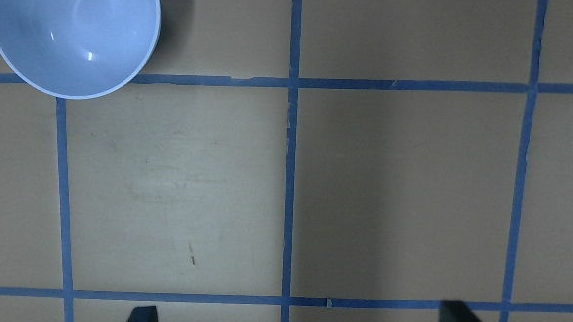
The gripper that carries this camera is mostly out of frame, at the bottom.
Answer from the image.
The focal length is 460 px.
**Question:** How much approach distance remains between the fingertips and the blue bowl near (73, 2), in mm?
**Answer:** 307 millimetres

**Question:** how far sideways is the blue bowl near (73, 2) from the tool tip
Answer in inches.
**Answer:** Left 7.7 inches

